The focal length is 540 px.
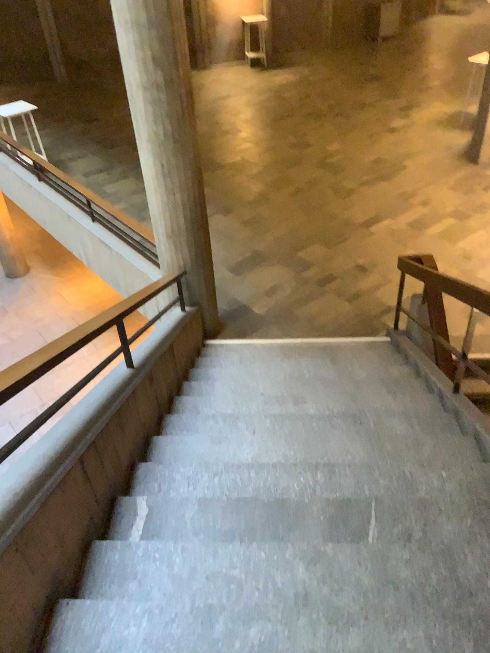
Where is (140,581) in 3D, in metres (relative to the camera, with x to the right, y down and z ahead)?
(-0.39, 0.98, 2.03)

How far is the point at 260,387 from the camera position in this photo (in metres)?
4.18

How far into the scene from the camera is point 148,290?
352 centimetres

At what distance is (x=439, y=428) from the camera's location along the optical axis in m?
3.33

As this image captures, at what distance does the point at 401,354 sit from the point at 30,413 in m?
3.55

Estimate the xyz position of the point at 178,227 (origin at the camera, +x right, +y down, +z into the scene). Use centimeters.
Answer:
(-59, -84, 493)

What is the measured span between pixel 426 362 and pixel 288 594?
2.97 meters

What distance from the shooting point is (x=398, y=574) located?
205cm

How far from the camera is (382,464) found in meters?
2.88

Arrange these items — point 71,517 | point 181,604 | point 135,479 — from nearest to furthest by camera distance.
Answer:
point 181,604, point 71,517, point 135,479

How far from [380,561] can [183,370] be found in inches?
106

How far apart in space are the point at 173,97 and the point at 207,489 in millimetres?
3147

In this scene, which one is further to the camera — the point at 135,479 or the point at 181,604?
the point at 135,479

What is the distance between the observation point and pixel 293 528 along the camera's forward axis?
2350 mm

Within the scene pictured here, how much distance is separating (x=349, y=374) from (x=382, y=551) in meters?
2.27

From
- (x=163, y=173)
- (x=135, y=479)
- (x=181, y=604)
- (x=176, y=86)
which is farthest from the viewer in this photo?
(x=163, y=173)

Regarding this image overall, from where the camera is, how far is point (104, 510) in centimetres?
249

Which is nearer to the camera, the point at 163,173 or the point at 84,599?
the point at 84,599

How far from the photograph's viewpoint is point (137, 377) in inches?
124

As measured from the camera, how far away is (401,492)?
8.54 feet

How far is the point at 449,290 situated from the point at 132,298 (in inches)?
83.7

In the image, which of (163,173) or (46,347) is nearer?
(46,347)

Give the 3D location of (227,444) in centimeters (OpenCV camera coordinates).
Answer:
(-10, 73, 319)
